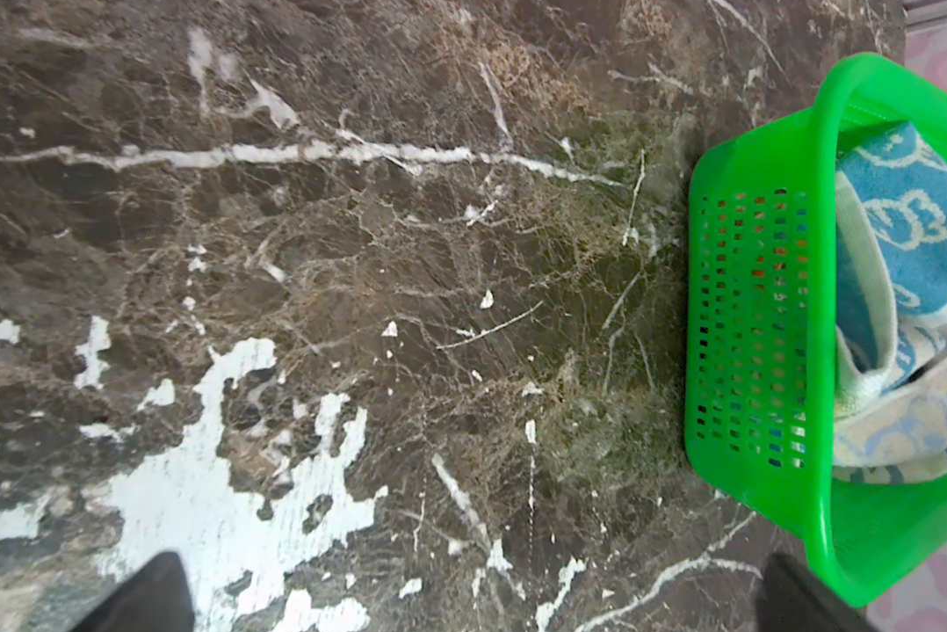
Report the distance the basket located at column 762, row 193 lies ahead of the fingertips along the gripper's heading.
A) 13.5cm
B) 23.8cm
B) 23.8cm
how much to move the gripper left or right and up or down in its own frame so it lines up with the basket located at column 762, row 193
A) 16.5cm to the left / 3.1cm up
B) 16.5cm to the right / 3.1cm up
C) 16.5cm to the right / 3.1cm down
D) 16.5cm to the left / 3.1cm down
C) 16.5cm to the right / 3.1cm down
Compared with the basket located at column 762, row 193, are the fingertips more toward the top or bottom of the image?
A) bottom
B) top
A) bottom
